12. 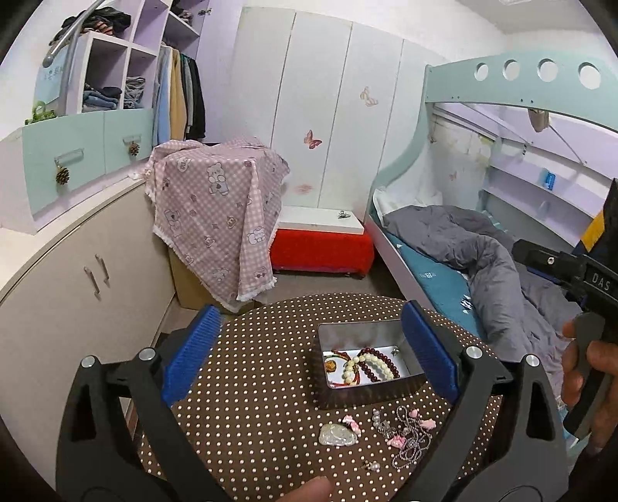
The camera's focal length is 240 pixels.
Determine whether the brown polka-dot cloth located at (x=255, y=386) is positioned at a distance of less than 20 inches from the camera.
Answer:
yes
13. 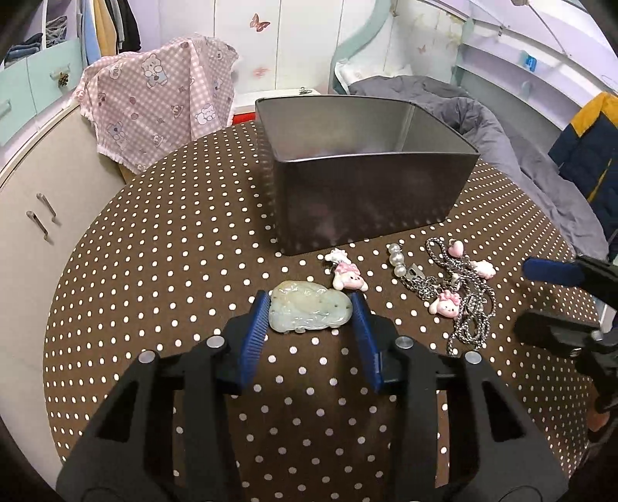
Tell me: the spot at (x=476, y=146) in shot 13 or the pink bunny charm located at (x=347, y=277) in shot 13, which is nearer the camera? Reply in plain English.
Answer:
The pink bunny charm located at (x=347, y=277) in shot 13, it seems.
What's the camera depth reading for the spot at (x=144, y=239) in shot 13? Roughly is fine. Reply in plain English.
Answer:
Looks like 6 inches.
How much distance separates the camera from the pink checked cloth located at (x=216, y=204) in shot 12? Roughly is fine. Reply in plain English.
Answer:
36 inches from the camera.
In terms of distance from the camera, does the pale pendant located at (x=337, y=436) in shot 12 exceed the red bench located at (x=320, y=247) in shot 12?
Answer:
no
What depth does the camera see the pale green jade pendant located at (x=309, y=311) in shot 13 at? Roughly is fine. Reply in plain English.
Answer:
The pale green jade pendant located at (x=309, y=311) in shot 13 sits about 5 inches away.
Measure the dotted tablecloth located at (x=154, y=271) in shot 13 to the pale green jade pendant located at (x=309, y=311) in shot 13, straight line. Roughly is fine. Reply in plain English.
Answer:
Looks like 4 inches.
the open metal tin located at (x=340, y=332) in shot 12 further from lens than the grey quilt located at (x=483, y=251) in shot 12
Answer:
no
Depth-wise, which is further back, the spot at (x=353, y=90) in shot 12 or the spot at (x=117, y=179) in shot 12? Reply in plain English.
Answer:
It's the spot at (x=353, y=90) in shot 12.
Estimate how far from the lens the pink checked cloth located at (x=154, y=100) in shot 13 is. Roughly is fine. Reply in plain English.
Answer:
24 inches from the camera.
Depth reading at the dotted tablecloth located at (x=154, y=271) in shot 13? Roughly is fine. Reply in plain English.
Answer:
5 inches.
